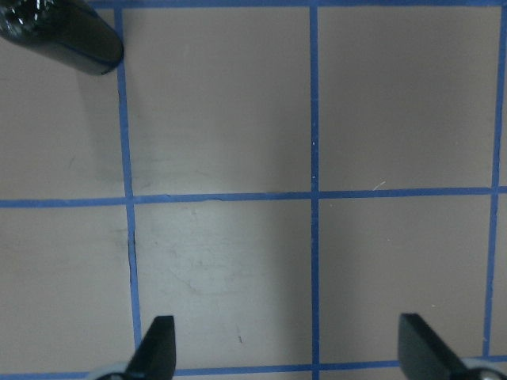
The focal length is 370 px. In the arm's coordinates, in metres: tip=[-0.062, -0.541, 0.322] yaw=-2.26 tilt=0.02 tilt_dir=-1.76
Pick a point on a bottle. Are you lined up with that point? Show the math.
Bottle: at (62, 29)
Going straight down, the gripper lands at: (260, 211)
Gap right in the image: about -0.175 m
Gap up in the image: about 0.184 m
Image right, in the arm's axes = (cos(yaw), sin(yaw)) = (cos(-2.26), sin(-2.26)) = (-0.636, -0.772)
Image up, in the arm's axes = (-sin(yaw), cos(yaw)) = (0.772, -0.636)
Move = gap right * image right + gap up * image up = -0.175 * (-0.636, -0.772) + 0.184 * (0.772, -0.636) = (0.253, 0.018) m
New position = tip + move = (-0.062, -0.541) + (0.253, 0.018) = (0.191, -0.523) m
Length of the move = sqrt(0.253^2 + 0.018^2) = 0.254 m
Lined up (within 0.02 m)? 0.254 >= 0.02, so no
